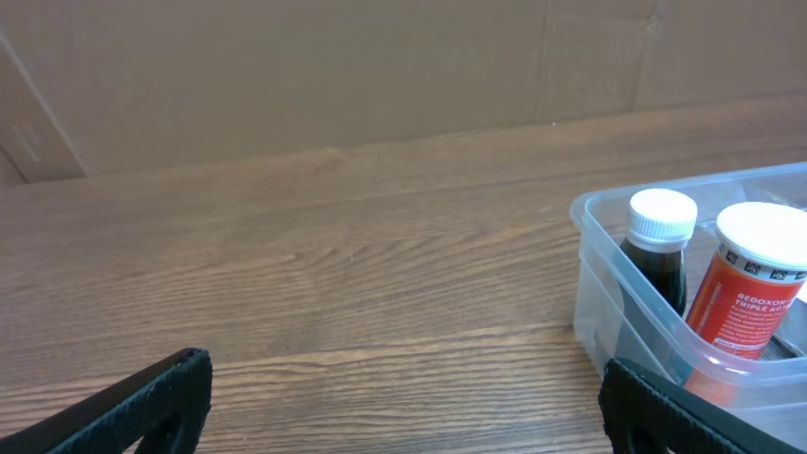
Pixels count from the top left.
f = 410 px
The left/right displacement of the white cap @ 662,215 relative to the tool tip is 123 millimeters right.
Ignoring sideways offset, the white cap @ 662,215 is ahead of the fingertips along the approach axis by 106 millimeters.
The lateral and vertical move bringing the gripper in line with the container @ 763,385 is 126 millimeters right and 39 millimeters down.
The container @ 763,385 sits 142 millimeters from the camera.
